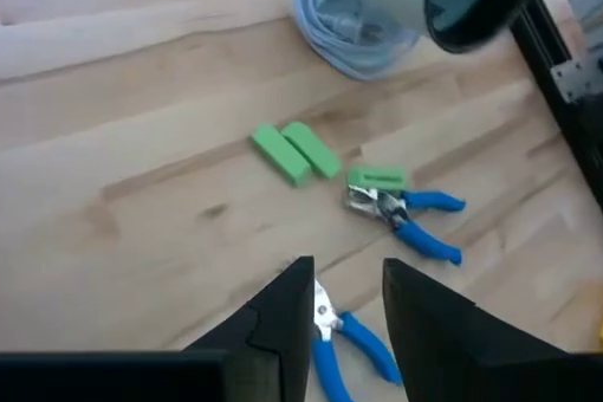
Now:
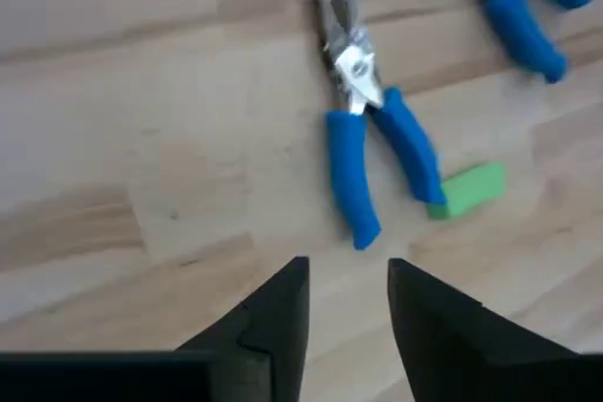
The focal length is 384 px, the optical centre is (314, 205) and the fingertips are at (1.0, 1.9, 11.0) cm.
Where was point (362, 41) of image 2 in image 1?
[320, 290]
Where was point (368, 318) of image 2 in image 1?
out of view
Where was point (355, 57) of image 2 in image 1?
[318, 303]
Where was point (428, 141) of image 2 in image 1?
[380, 341]
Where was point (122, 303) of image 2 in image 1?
out of view
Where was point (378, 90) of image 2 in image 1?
[337, 318]
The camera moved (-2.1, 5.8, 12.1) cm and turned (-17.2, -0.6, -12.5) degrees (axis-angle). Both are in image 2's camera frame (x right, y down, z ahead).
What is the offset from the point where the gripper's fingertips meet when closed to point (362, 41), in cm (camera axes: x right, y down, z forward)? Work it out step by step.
In image 1: (320, 290)
Lens distortion: small
With the camera's turn undone = (320, 290) rotated by (17.2, 0.6, 12.5) degrees = (318, 174)
Disparity in y = 174 − 41 = 133 px
Pixels from centre = 174 − 205 = -31 px
Depth = (focal length × move down − pixels from centre × move ahead) ÷ disparity = (384 × 5.8 − (-31) × 12.1) ÷ 133 = (2227.2 − (-375.1)) ÷ 133 = 2602.3 ÷ 133 = 19.6 cm
Right of the camera = (x − centre x) × depth ÷ focal length = (362 − 314) × 19.6 ÷ 384 = 2.5 cm
Down from the camera = (y − centre y) × depth ÷ focal length = (41 − 205) × 19.6 ÷ 384 = -8.4 cm
From the fingertips = (right, down, depth) − fingertips = (2.5, -8.4, 19.6) − (1.0, 1.9, 11.0) = (1.5, -10.3, 8.6) cm
Is that point where the fingertips would close? no
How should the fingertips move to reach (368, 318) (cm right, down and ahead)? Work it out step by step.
In image 1: out of view, so can't triangulate
Depth by eye ≈ 23.3 cm
Right of the camera = (x − centre x) × depth ÷ focal length = (368 − 314) × 23.3 ÷ 384 = 3.3 cm
Down from the camera = (y − centre y) × depth ÷ focal length = (318 − 205) × 23.3 ÷ 384 = 6.9 cm
From the fingertips = (right, down, depth) − fingertips = (3.3, 6.9, 23.3) − (1.0, 1.9, 11.0) = (2.3, 5.0, 12.3) cm
Is that point where the fingertips would close? no
